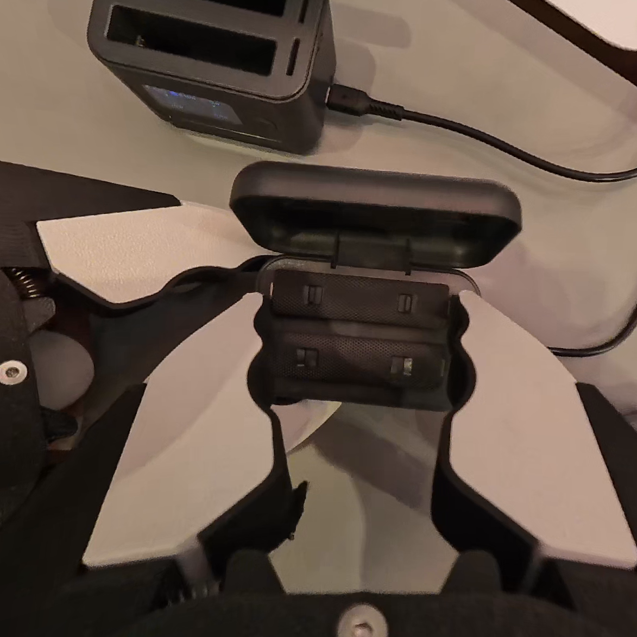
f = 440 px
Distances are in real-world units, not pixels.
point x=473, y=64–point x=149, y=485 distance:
204 millimetres
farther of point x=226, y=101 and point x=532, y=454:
point x=226, y=101
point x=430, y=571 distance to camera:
191 millimetres
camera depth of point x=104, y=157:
207 millimetres
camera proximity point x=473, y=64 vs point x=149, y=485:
point x=149, y=485
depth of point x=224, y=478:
73 millimetres
